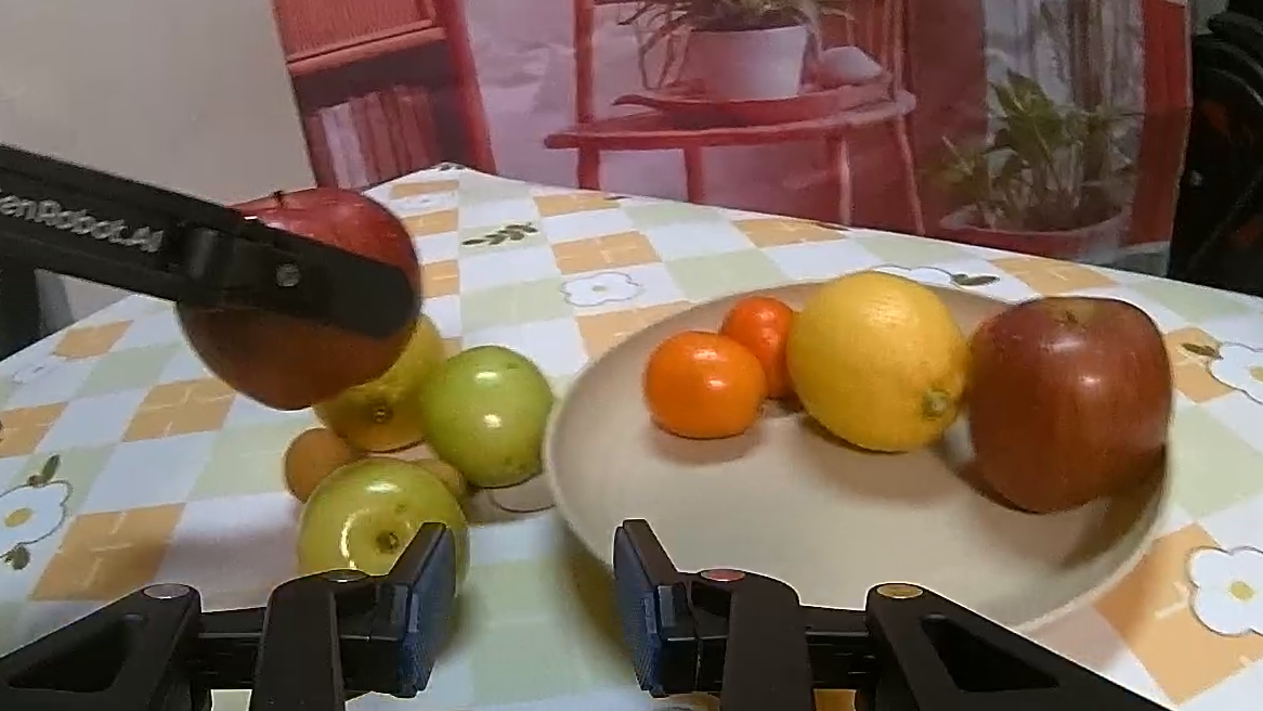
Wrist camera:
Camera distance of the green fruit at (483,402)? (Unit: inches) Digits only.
10.0
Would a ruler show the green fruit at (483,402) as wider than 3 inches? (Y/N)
N
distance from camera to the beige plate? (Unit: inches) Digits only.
9.1
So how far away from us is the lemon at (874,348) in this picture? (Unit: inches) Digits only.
8.6
